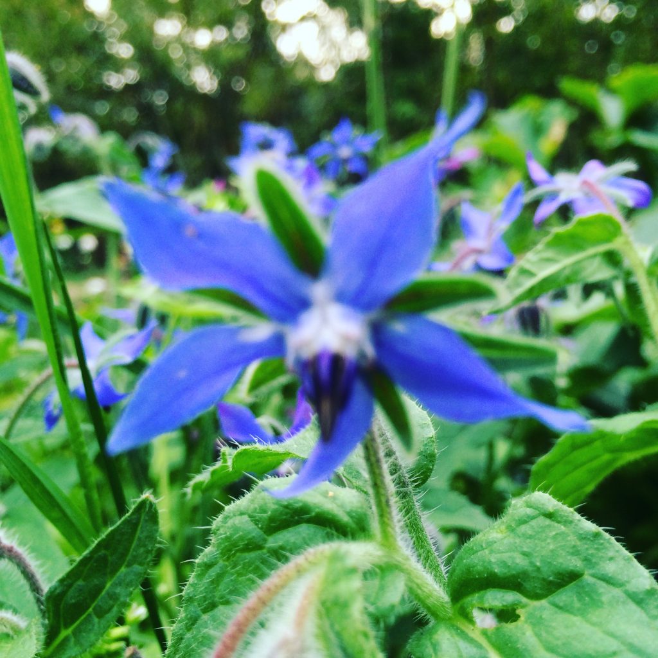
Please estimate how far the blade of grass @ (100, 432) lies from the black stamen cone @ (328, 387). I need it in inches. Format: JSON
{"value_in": 1.7}
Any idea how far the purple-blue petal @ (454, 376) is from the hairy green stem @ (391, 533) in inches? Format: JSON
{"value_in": 0.7}
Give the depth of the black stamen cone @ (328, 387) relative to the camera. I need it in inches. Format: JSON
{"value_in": 2.6}
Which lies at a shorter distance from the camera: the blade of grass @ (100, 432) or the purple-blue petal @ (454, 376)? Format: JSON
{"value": "purple-blue petal"}
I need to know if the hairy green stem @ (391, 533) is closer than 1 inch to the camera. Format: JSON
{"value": false}
